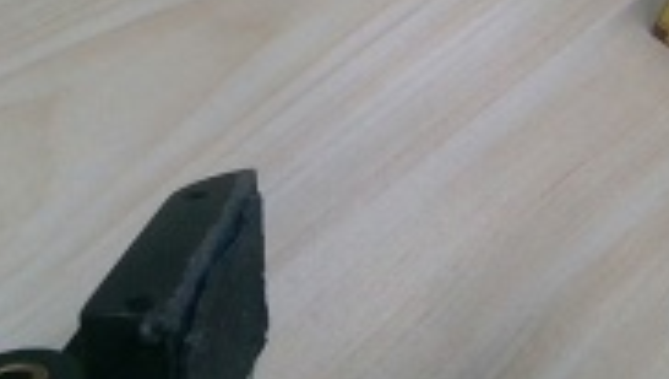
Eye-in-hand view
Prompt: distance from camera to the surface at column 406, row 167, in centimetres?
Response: approx. 17.6 centimetres

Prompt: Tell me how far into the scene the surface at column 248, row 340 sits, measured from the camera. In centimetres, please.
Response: approx. 8.9 centimetres

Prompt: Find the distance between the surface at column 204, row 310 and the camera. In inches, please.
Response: approx. 2.9 inches

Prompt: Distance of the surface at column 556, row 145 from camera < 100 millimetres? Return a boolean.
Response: false

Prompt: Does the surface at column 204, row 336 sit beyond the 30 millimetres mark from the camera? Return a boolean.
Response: true

